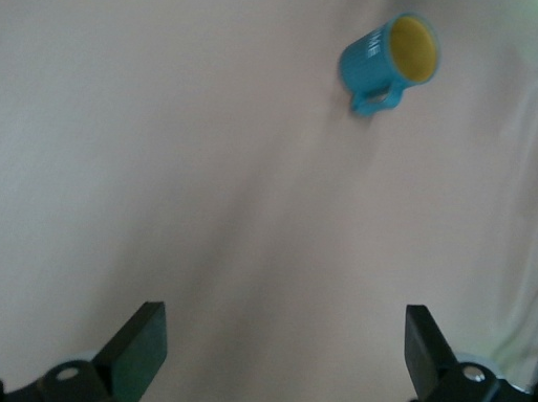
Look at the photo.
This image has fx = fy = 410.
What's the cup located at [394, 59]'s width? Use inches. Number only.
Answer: 3
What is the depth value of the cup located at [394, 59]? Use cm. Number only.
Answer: 48
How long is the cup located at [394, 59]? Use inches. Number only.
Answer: 5
